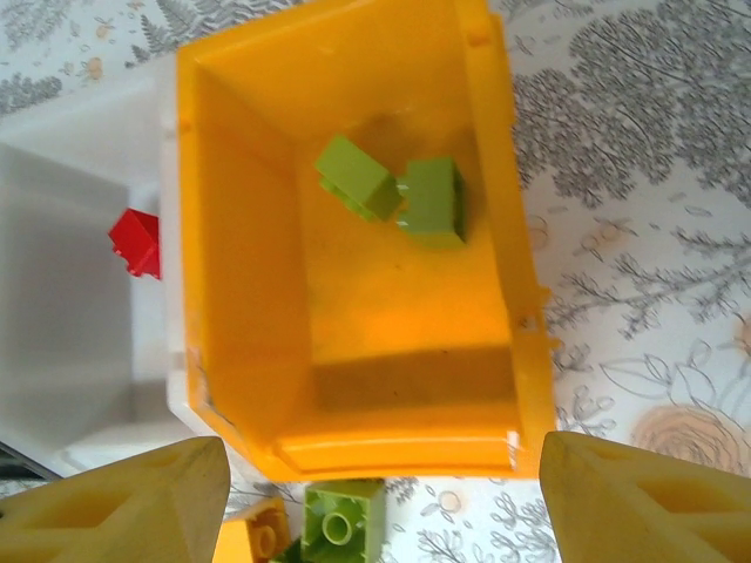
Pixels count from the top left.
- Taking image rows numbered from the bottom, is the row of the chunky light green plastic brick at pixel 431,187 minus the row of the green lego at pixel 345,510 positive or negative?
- positive
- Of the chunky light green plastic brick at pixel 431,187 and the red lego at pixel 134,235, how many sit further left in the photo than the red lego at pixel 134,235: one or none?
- none
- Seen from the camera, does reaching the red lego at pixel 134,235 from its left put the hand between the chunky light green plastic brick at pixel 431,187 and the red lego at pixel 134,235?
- no
